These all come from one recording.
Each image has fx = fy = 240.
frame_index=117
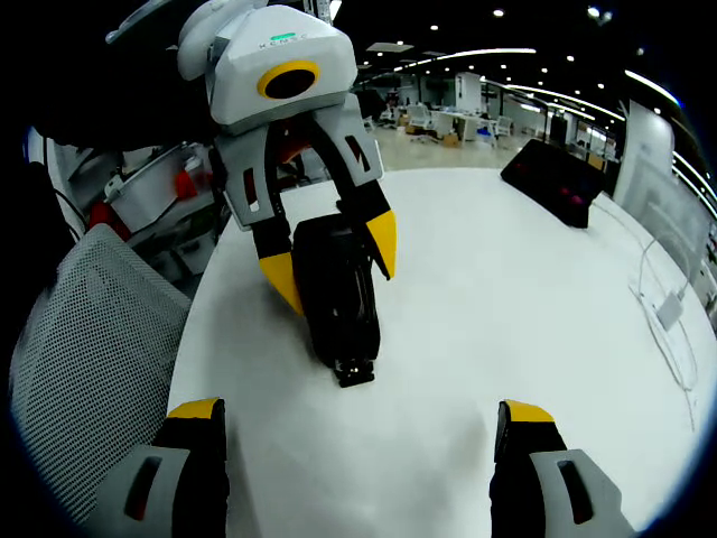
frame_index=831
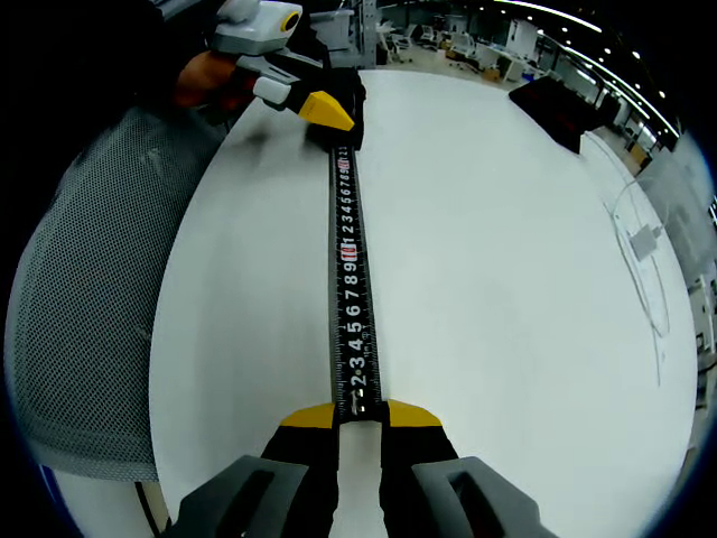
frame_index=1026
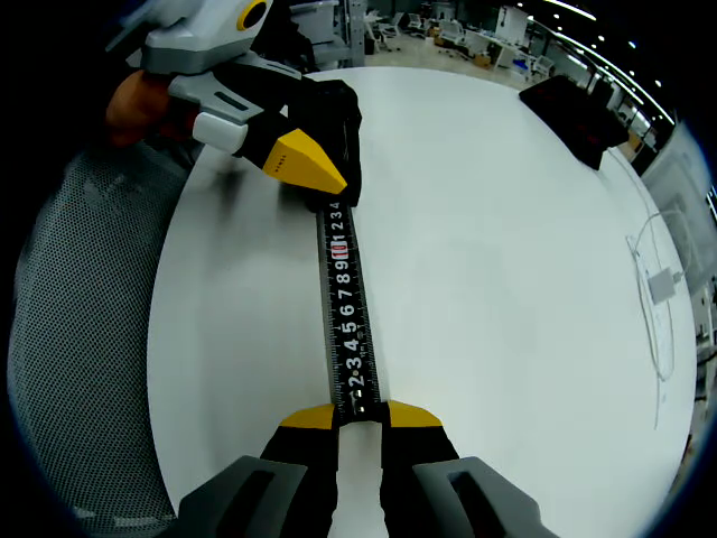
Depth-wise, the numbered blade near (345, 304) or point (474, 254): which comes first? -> The numbered blade near (345, 304)
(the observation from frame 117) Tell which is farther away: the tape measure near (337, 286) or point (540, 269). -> Point (540, 269)
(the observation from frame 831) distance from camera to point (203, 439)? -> 112 millimeters
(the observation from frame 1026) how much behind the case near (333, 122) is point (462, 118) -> 97 millimeters
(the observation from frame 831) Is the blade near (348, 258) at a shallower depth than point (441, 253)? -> Yes
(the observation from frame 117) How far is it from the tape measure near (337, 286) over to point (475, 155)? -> 3658 millimeters
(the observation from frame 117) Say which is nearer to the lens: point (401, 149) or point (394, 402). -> Point (394, 402)
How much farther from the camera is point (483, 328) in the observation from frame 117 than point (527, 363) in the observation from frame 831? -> 42 millimeters
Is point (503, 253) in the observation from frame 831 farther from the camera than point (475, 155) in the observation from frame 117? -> No
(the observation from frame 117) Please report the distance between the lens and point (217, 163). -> 118 millimeters
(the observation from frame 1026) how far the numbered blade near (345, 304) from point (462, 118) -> 289 millimeters
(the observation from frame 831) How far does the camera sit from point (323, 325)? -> 147 millimeters
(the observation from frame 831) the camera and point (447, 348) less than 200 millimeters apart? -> Yes
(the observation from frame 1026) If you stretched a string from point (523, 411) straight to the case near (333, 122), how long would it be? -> 243 millimeters
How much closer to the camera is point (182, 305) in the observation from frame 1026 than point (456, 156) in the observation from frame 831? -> 63 millimeters
